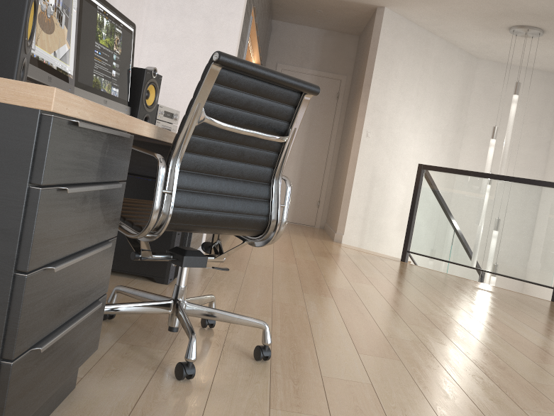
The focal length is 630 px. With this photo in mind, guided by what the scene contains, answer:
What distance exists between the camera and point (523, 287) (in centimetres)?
873

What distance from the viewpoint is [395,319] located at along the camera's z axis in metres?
3.38

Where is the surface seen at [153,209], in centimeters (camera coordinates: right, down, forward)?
(-37, 0, 188)

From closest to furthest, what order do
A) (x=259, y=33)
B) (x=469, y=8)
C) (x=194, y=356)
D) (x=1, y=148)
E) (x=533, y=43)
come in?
(x=1, y=148), (x=194, y=356), (x=259, y=33), (x=469, y=8), (x=533, y=43)

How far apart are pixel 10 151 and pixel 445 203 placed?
17.7 feet

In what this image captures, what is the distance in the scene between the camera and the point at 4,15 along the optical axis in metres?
1.58

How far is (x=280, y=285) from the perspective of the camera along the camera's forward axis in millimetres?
3831

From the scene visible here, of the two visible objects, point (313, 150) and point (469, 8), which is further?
point (313, 150)

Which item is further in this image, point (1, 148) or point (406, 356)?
point (406, 356)

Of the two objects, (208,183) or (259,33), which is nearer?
(208,183)

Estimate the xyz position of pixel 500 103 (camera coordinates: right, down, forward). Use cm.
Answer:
(311, -145, 862)

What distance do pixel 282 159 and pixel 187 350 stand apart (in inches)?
29.0

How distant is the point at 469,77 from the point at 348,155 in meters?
2.45

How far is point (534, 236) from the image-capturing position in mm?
5430

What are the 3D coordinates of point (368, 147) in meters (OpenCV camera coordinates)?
(1.05, -0.70, 7.17)

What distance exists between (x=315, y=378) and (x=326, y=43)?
7.02 m

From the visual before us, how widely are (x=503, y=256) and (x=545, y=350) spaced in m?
2.45

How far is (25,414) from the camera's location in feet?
4.05

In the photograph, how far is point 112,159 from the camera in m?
1.52

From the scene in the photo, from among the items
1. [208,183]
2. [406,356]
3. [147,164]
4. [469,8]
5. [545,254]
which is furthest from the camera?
[469,8]

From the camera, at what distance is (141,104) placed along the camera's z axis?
10.7ft

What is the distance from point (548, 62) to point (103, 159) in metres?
7.90

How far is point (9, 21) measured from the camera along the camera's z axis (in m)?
1.59
